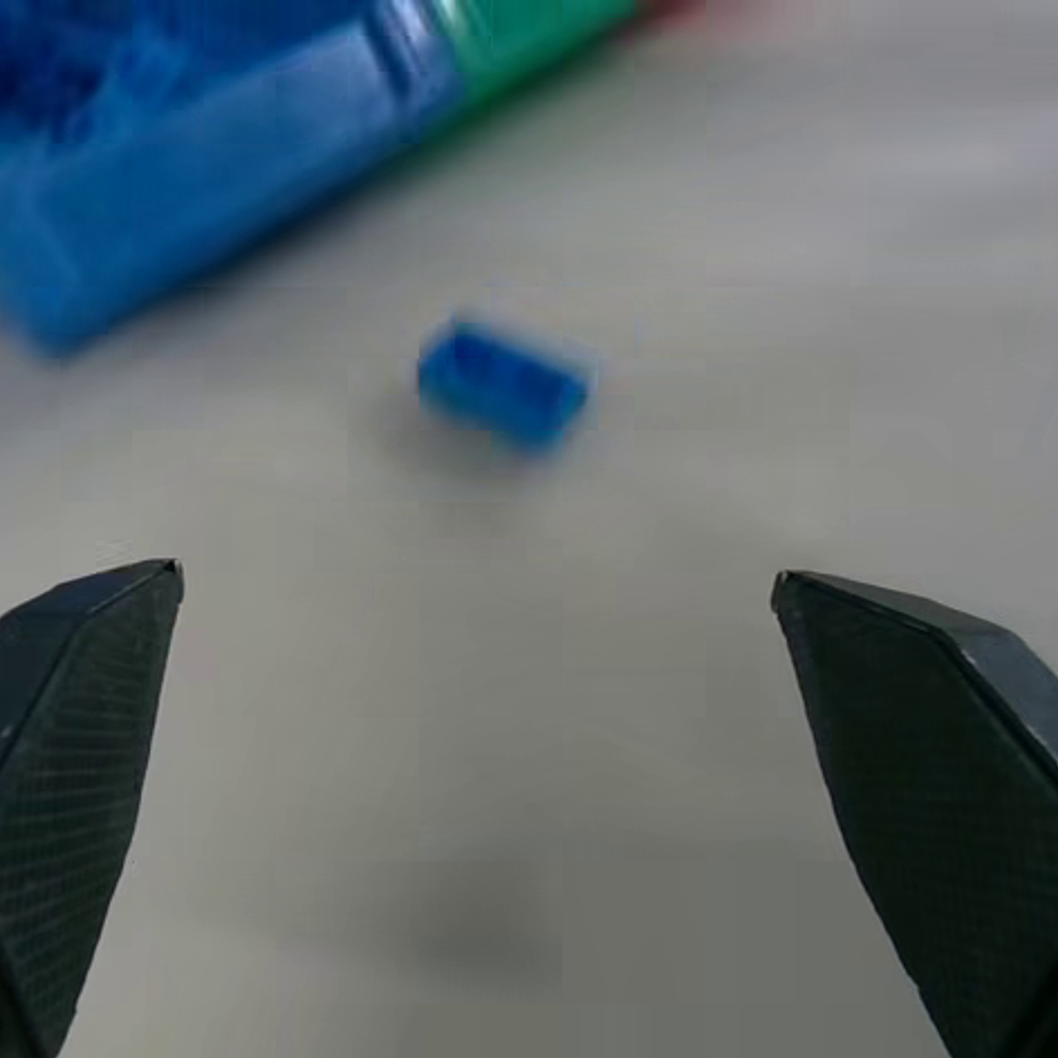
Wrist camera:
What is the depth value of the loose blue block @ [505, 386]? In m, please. ~0.166 m
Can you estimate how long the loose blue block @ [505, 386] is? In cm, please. ~3.2 cm
